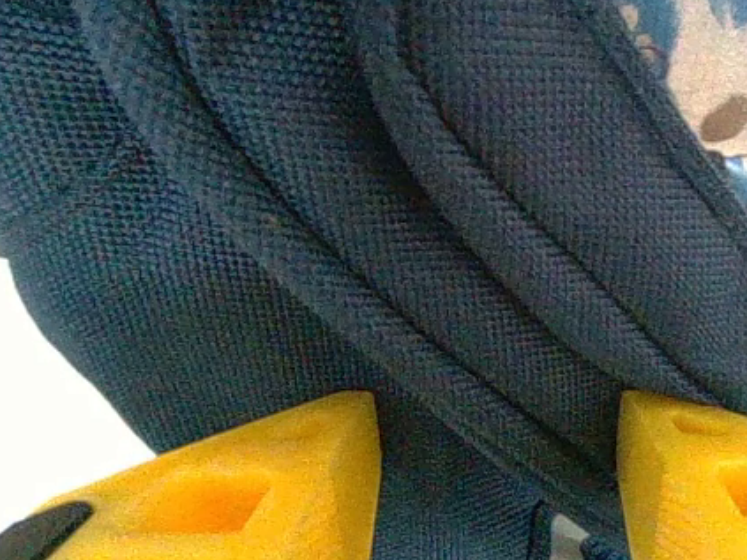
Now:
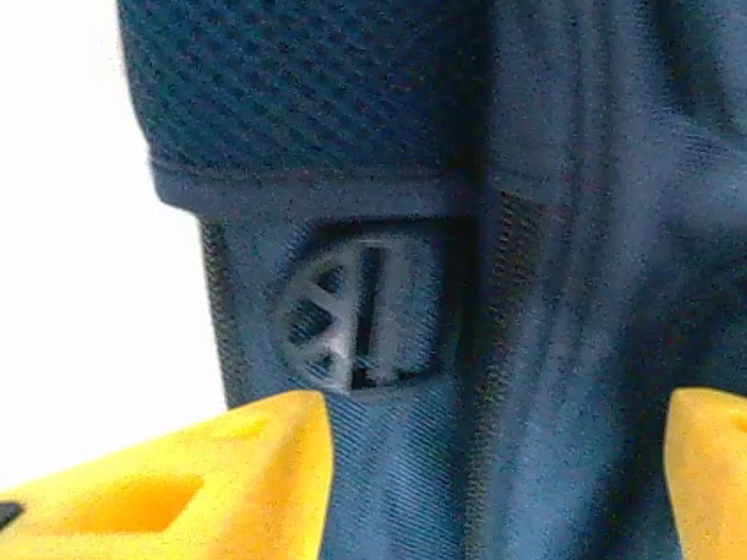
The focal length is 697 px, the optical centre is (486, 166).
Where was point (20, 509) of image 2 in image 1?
on the gripper
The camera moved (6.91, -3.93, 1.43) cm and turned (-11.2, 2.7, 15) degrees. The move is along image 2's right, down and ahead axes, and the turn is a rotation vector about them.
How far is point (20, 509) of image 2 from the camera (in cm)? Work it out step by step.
Match in image 1: it moves with the camera, so can't triangulate
Estimated depth ≈ 6.3 cm
